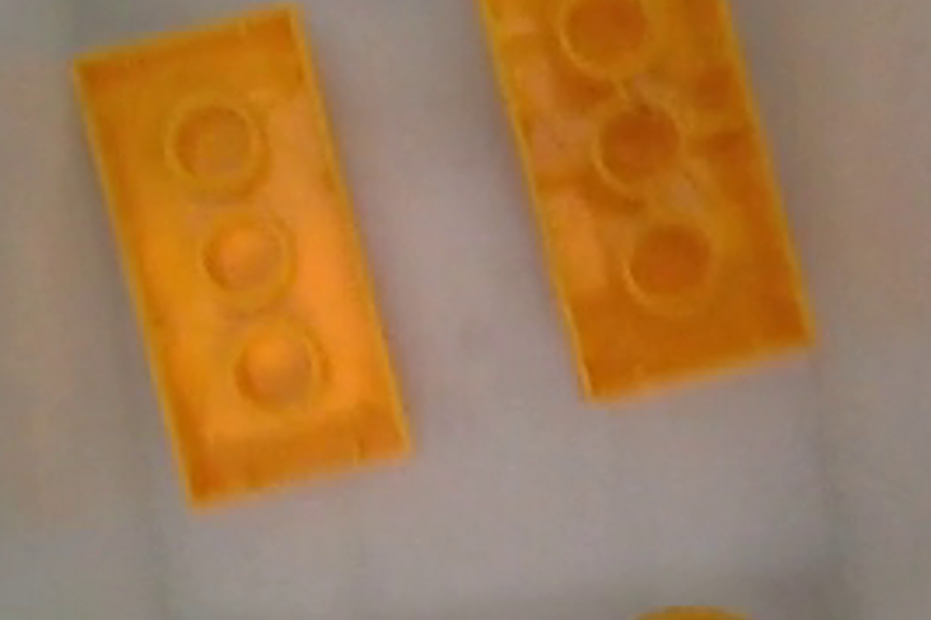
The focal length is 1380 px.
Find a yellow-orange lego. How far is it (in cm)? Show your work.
Position in the image: (614, 47)
Edges: (527, 170), (753, 109)
Span in pixels = √((753 − 527)² + (170 − 109)²) = 234 px
True span ≈ 3.1 cm
Distance from the camera = focal length × true span ÷ span in pixels = 1380 × 3.1 ÷ 234 = 18.3 cm
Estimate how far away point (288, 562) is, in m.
0.20
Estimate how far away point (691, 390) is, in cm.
20.2
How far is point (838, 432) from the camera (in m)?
0.19
